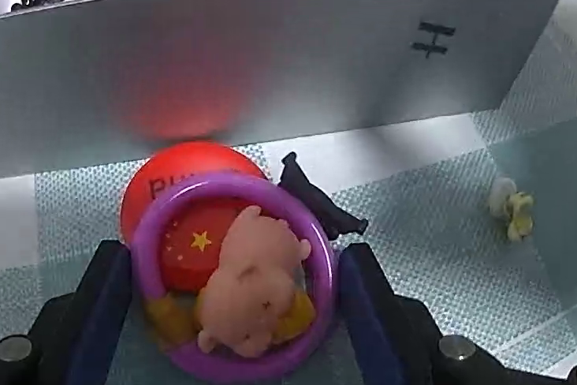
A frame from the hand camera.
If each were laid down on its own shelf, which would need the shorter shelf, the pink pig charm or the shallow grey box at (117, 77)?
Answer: The pink pig charm.
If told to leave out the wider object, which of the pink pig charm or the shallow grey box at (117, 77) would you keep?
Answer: The pink pig charm.
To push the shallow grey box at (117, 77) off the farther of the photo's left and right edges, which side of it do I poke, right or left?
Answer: Left.
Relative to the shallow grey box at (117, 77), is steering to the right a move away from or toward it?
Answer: Away from.
